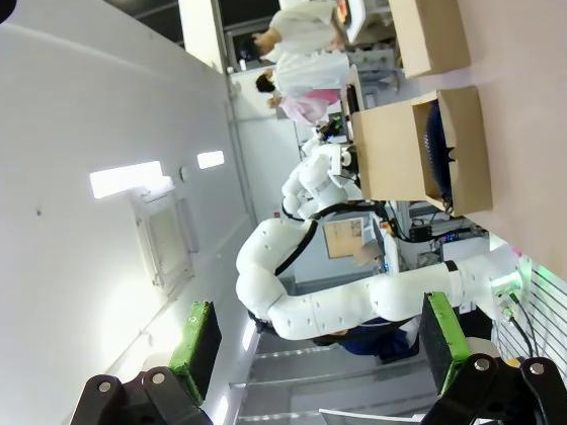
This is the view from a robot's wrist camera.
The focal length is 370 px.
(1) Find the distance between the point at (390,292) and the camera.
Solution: 77.8cm
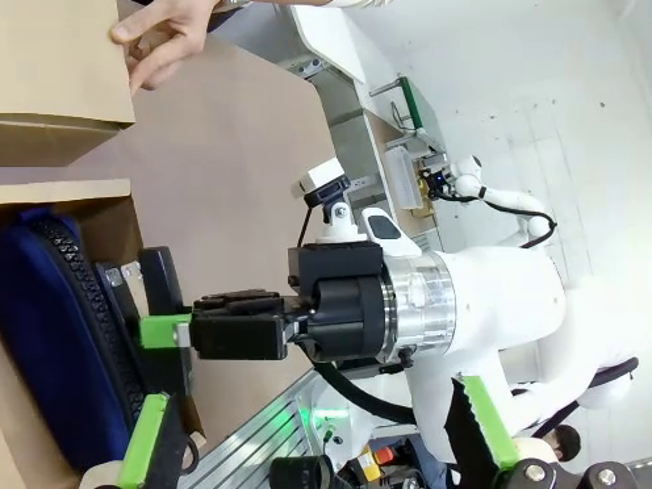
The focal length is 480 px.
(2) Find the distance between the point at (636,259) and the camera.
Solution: 305.1cm
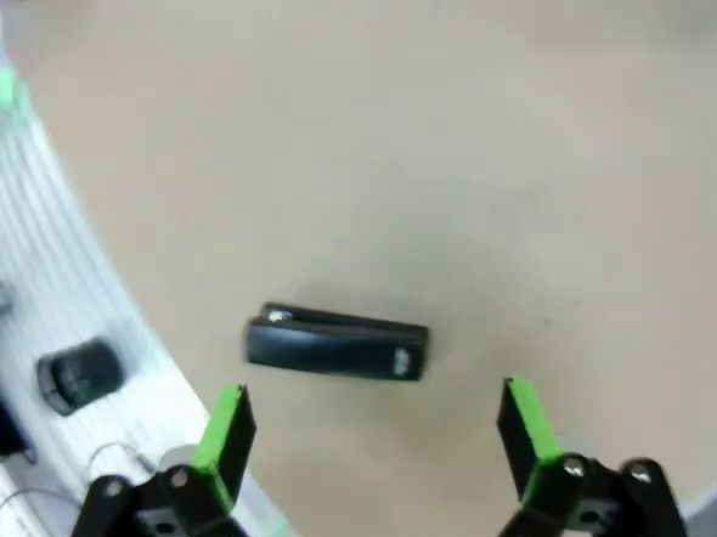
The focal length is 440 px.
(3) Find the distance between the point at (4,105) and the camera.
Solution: 51.8cm
